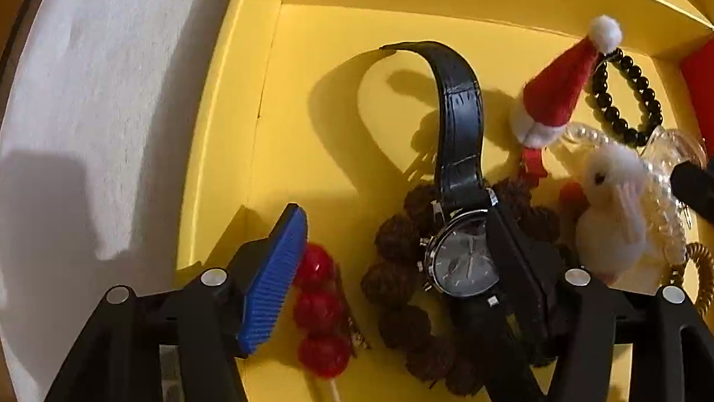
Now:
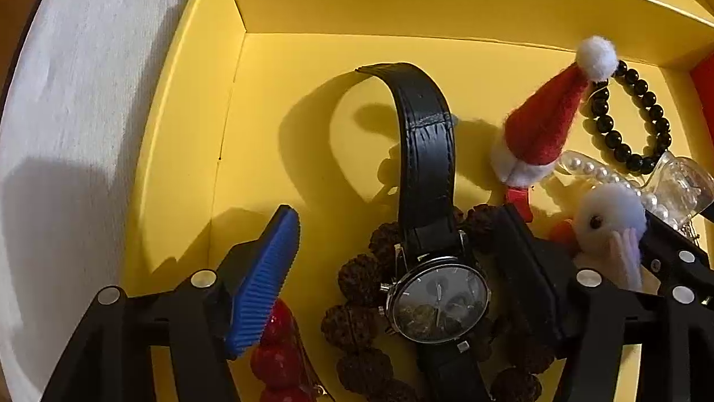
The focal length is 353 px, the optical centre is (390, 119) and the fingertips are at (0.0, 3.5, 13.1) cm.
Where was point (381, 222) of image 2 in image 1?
[416, 185]
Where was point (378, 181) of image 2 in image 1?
[411, 150]
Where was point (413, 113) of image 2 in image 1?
[449, 80]
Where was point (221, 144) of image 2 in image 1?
[259, 102]
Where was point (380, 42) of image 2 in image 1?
[407, 19]
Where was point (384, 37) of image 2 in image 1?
[411, 14]
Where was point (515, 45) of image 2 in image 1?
[525, 28]
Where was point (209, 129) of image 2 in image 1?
[254, 87]
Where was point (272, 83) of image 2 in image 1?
[307, 51]
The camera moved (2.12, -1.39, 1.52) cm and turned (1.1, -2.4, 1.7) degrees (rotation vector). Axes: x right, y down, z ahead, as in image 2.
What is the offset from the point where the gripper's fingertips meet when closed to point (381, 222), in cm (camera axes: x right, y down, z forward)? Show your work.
Match in image 1: (416, 185)
Lens distortion: small
With the camera's turn undone = (416, 185) rotated by (-1.1, 2.4, -1.7) degrees = (433, 191)
Shift in x = 433 - 381 = 52 px
Pixels from centre = 433 - 390 = 43 px
Depth = (focal length * move right - pixels from centre * move ahead) / shift = (353 * 2.12 - 43 * 1.52) / 52 = (748.36 - 65.36) / 52 = 683 / 52 = 13.1 cm
Right of the camera = (x - centre x) * depth / focal length = (381 - 390) * 13.1 / 353 = -0.3 cm
Down from the camera = (y - centre y) * depth / focal length = (222 - 119) * 13.1 / 353 = 3.8 cm
Offset = (right, down, depth) - fingertips = (-0.3, 3.8, 13.1) - (0.0, 3.5, 13.1) = (-0.3, 0.3, 0.0) cm
If I closed now, would that point be between the fingertips? yes
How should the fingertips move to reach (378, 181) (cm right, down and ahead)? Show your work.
Match in image 1: (411, 150)
Lens distortion: small
With the camera's turn undone = (411, 150) rotated by (-1.1, 2.4, -1.7) degrees = (427, 156)
Shift in x = 427 - 378 = 49 px
Pixels from centre = 427 - 390 = 37 px
Depth = (focal length * move right - pixels from centre * move ahead) / shift = (353 * 2.12 - 37 * 1.52) / 49 = (748.36 - 56.24) / 49 = 692.12 / 49 = 14.1 cm
Right of the camera = (x - centre x) * depth / focal length = (378 - 390) * 14.1 / 353 = -0.5 cm
Down from the camera = (y - centre y) * depth / focal length = (181 - 119) * 14.1 / 353 = 2.5 cm
Offset = (right, down, depth) - fingertips = (-0.5, 2.5, 14.1) - (0.0, 3.5, 13.1) = (-0.5, -1.0, 1.0) cm
If I closed now, would that point be between the fingertips? maybe
